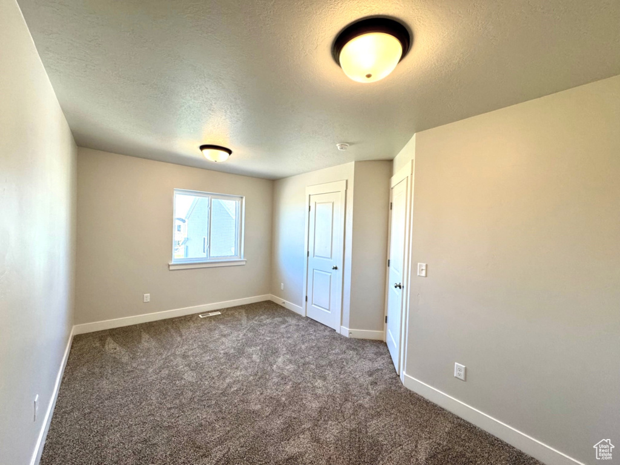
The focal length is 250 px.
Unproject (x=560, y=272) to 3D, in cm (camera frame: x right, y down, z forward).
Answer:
(156, 25, 155)

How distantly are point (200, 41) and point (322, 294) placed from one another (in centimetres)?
325

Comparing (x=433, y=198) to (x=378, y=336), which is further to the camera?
(x=378, y=336)

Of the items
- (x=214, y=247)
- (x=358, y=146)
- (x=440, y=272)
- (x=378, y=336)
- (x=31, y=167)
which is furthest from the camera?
(x=214, y=247)

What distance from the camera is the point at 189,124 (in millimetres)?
2254

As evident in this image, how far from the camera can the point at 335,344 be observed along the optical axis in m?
3.11

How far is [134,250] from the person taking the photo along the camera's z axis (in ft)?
11.4

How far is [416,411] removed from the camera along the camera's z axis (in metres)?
1.99

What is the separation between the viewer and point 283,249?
457 centimetres

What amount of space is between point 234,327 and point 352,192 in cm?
250

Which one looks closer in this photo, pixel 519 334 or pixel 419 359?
pixel 519 334

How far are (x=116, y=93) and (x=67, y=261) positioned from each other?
1839 millimetres

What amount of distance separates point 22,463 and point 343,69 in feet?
8.32

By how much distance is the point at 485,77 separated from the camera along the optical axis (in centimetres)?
145

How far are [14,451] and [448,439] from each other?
2.43m

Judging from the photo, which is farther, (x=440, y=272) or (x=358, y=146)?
(x=358, y=146)

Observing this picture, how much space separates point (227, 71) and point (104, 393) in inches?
105

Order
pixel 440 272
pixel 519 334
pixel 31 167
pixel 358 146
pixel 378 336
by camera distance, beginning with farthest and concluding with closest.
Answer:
pixel 378 336, pixel 358 146, pixel 440 272, pixel 519 334, pixel 31 167

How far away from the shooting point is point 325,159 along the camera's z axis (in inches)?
129

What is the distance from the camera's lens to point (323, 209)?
3777mm

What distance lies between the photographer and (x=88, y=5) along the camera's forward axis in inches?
40.9

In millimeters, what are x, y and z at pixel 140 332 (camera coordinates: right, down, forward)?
(-2224, 1309, 3256)

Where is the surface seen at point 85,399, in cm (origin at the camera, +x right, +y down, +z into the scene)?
(-181, 134, 199)
